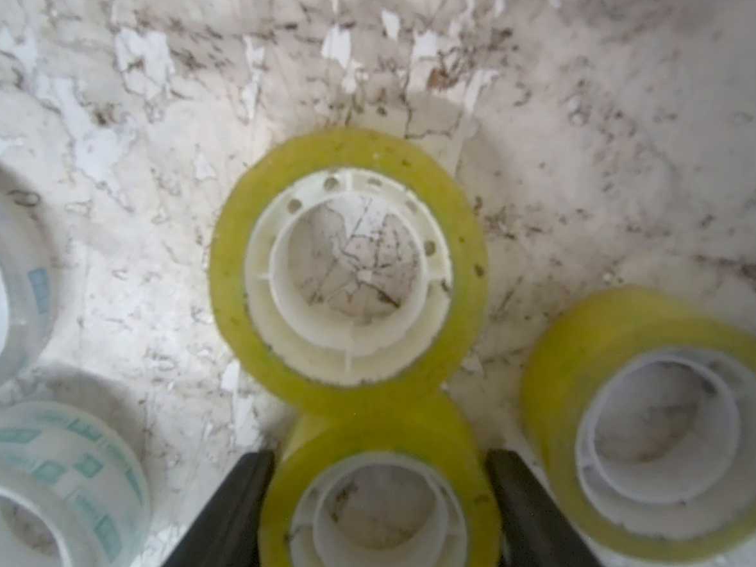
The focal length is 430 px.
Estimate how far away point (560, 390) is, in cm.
7.9
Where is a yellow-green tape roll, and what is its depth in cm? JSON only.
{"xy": [666, 419], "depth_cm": 9.3}
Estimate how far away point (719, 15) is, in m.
0.08
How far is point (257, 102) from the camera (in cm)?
8.6
